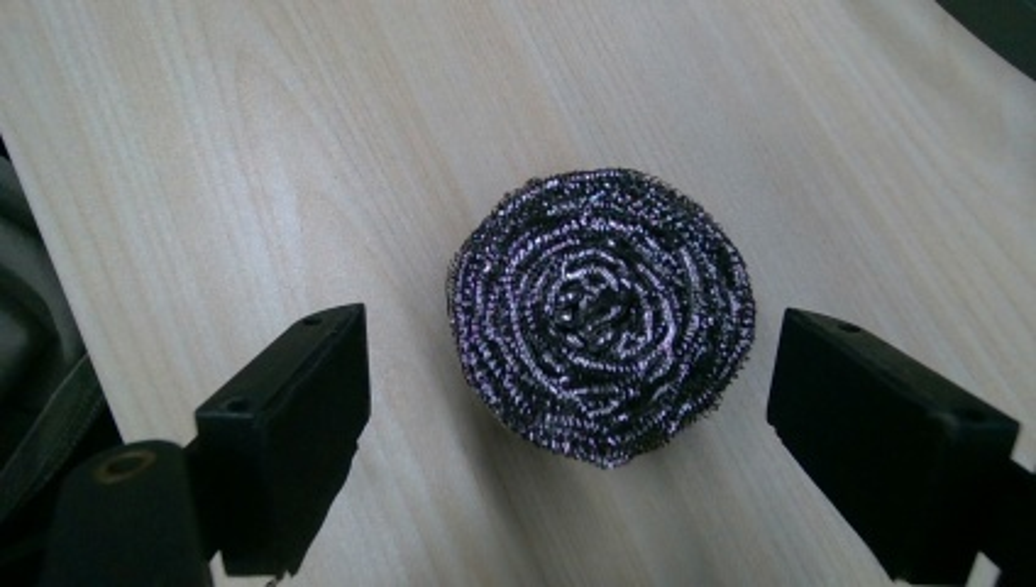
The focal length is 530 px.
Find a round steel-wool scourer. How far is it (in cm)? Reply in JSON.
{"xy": [602, 316], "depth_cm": 9.7}
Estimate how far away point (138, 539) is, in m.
0.049
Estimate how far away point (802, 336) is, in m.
0.087
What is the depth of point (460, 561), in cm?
13.1
